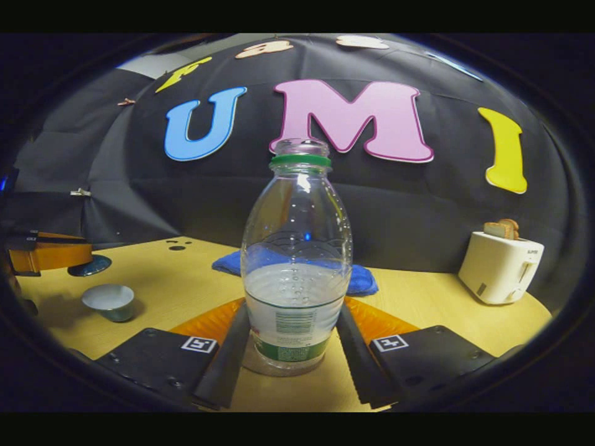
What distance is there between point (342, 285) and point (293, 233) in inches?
1.70

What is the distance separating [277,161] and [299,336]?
4.38 inches

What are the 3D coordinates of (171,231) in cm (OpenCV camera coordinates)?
(-39.5, 2.3, 55.4)

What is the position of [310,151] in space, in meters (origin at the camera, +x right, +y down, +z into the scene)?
(0.007, -0.043, 0.103)

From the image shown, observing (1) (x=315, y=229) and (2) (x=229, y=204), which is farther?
(2) (x=229, y=204)

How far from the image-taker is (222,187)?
0.577m

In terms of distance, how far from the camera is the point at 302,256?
95mm

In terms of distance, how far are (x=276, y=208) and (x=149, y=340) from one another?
96mm

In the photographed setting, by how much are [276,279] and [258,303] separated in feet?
0.073

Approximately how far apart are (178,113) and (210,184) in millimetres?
333

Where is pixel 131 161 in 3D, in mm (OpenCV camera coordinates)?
(-542, -254, 479)

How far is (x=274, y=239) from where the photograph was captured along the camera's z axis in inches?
3.80

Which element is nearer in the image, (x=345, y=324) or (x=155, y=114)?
(x=345, y=324)

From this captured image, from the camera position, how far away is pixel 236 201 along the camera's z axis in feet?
1.948

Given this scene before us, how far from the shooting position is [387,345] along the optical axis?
0.066m

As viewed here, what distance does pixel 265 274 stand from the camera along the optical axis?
97 mm

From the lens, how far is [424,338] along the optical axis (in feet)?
0.217

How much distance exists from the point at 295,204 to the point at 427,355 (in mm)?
100

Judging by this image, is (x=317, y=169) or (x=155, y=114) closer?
(x=317, y=169)

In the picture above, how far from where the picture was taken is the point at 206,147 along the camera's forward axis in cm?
53.1

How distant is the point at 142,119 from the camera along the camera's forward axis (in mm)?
477
